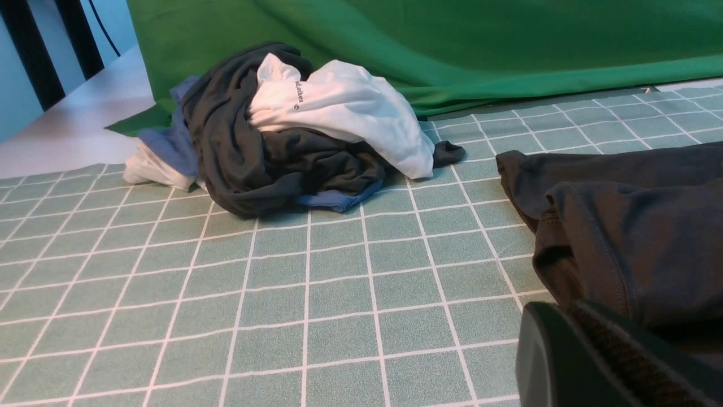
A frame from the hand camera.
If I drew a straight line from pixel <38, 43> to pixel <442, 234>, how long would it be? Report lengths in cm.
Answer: ~104.8 cm
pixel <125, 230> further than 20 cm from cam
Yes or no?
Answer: Yes
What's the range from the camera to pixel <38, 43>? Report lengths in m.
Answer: ~1.061 m
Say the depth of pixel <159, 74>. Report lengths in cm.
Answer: ~66.9 cm
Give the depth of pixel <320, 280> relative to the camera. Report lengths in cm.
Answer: ~38.3 cm
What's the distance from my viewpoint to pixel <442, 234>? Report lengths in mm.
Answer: ~415 mm
